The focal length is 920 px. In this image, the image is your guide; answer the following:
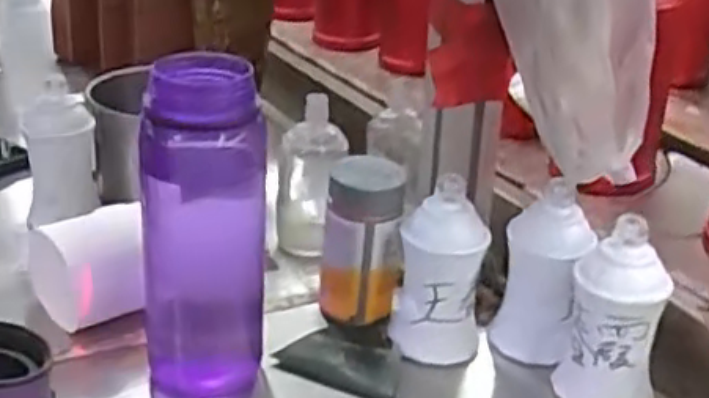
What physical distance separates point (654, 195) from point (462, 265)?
0.308m

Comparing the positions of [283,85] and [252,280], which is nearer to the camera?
[252,280]

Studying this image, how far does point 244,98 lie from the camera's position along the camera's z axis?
1.620ft

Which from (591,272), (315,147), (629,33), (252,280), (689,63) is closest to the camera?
(629,33)

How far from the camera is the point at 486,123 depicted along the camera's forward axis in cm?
64.5

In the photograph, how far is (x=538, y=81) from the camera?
528 mm

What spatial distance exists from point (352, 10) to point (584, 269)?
707mm

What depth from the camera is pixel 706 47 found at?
1053mm

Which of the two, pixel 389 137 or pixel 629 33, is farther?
pixel 389 137

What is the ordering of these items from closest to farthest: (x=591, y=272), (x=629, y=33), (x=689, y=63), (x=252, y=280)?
(x=629, y=33) → (x=591, y=272) → (x=252, y=280) → (x=689, y=63)

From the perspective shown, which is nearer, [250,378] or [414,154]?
[250,378]

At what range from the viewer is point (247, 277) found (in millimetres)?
604

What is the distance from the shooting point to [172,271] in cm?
60.7

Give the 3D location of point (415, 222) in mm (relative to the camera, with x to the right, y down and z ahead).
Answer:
(39, 15, 582)

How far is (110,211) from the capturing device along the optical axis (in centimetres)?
62.8

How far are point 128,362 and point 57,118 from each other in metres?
0.218

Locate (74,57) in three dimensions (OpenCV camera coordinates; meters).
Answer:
(-0.367, -0.186, 1.195)

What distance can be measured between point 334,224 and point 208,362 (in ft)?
0.397

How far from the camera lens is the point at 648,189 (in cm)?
79.1

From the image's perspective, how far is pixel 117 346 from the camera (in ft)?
1.945

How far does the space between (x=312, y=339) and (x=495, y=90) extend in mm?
207

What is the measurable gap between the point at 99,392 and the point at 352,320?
0.172m

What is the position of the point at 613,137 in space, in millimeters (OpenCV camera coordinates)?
(138, -33, 491)
